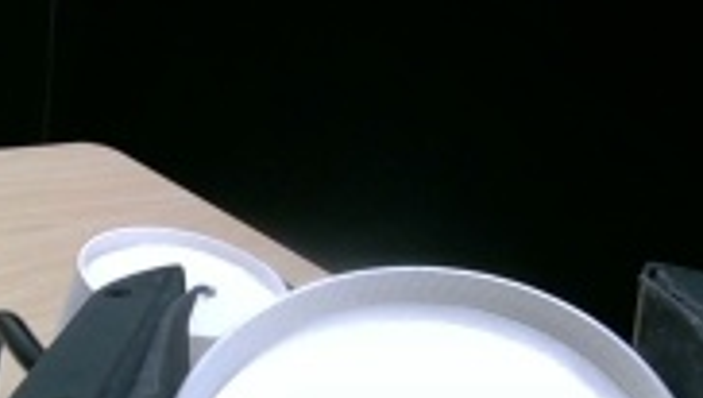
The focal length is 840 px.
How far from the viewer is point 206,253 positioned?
0.748 feet

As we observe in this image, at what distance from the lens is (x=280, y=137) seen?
52.56 inches

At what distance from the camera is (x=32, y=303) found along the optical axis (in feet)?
1.44

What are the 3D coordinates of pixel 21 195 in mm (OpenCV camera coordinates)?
(-219, -2, 553)

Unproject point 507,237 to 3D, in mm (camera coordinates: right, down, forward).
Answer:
(219, 57, 1187)

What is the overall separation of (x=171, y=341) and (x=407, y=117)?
3.795ft

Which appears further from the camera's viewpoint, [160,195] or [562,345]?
[160,195]

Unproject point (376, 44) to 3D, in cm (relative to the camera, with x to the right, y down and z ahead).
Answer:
(3.6, -22.2, 124.7)

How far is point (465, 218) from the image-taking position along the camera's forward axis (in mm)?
1213

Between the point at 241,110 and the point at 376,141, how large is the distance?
0.24 meters

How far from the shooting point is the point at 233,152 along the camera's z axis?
1378 mm

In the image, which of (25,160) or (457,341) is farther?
(25,160)

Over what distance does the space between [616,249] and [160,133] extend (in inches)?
30.42

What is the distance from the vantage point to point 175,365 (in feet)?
0.30

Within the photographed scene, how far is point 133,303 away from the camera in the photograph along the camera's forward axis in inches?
3.48

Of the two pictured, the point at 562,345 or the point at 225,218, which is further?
the point at 225,218

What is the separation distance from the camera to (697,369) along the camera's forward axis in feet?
0.28

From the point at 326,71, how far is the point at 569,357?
121.7cm

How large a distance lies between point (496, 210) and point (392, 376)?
1.12 metres

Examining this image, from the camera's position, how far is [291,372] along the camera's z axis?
0.285ft

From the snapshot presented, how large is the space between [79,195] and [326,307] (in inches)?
20.63
